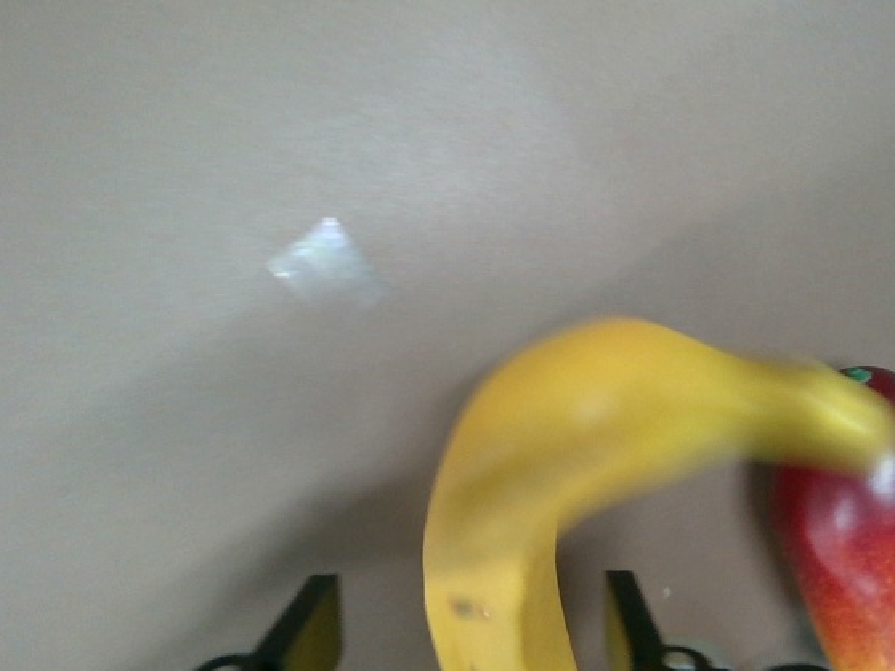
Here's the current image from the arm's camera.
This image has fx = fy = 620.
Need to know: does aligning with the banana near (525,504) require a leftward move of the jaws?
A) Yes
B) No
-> B)
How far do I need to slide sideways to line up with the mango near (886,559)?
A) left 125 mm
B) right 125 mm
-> B)
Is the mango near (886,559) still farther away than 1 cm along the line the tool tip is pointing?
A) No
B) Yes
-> B)
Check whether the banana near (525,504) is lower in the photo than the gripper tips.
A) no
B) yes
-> A)
